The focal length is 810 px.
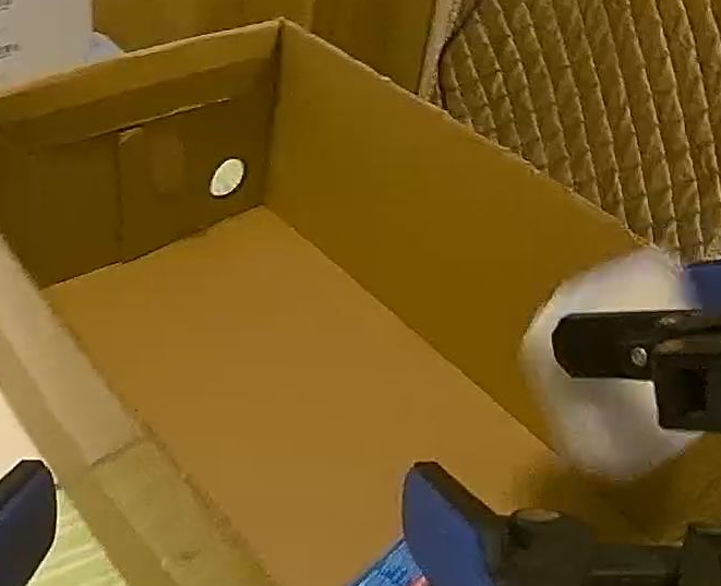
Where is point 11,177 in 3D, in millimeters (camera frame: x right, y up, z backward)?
(-169, 57, -367)

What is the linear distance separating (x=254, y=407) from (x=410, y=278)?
11.1cm

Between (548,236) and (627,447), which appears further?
(548,236)

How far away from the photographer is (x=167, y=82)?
0.400 metres

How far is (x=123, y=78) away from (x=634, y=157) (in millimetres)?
538

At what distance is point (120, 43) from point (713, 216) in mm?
579

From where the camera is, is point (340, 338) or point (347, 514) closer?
point (347, 514)

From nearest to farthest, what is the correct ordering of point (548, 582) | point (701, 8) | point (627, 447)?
point (548, 582) → point (627, 447) → point (701, 8)

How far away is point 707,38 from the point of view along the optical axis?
0.665 m

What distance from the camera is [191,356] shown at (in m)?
0.412

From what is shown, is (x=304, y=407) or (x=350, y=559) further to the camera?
(x=304, y=407)

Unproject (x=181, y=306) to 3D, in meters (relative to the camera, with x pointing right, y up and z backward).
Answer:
(-0.098, -0.007, -0.439)

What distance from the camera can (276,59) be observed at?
445 millimetres

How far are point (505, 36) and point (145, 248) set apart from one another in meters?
0.532

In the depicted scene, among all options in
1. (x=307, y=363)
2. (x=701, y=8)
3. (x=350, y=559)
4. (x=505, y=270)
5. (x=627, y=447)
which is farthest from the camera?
(x=701, y=8)

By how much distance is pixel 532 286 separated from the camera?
1.231 ft

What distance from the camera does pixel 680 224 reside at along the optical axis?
729mm

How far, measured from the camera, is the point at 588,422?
0.232 m

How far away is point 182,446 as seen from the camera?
1.210 feet

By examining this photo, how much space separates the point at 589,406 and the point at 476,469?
0.555ft

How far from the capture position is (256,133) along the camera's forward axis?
0.472 metres

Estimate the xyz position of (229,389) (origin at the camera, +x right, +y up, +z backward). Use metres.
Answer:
(-0.065, -0.048, -0.401)

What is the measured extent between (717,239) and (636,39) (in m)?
0.201
